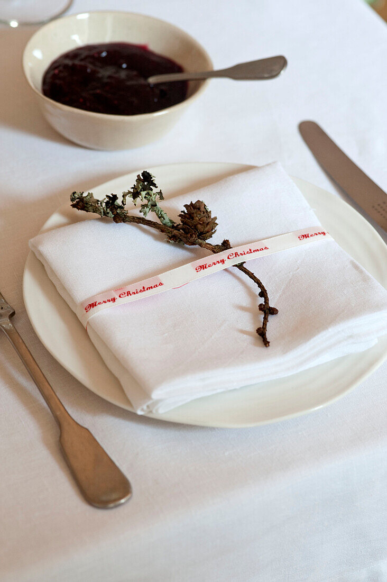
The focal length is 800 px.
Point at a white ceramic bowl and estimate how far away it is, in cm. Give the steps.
Position in the image: (111, 32)
Endpoints: (24, 72), (211, 69)
Apparent size = √((211 − 24)² + (72 − 69)²) = 187 px
Actual size ≈ 14.7 cm
Distance from the camera = focal length × actual size ÷ apparent size = 800 × 14.7 ÷ 187 = 62.9 cm
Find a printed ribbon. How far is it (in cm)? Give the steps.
Position in the image: (197, 270)
Endpoints: (76, 310), (321, 230)
Apparent size = √((321 − 76)² + (310 − 230)²) = 258 px
Actual size ≈ 16.2 cm
Distance from the camera = focal length × actual size ÷ apparent size = 800 × 16.2 ÷ 258 = 50.2 cm
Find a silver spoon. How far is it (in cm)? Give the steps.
Position in the image: (231, 73)
Endpoints: (148, 81), (285, 65)
Apparent size = √((285 − 148)² + (81 − 65)²) = 138 px
Actual size ≈ 10.9 cm
Distance from the camera = focal length × actual size ÷ apparent size = 800 × 10.9 ÷ 138 = 63.2 cm
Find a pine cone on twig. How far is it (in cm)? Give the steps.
Position in the image: (197, 221)
Endpoints: (185, 204), (209, 238)
Apparent size = √((209 − 185)² + (238 − 204)²) = 42 px
Actual size ≈ 2.7 cm
Distance from the camera = focal length × actual size ÷ apparent size = 800 × 2.7 ÷ 42 = 51.4 cm
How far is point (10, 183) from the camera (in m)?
0.606
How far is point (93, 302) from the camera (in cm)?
48.3
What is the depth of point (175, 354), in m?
0.465
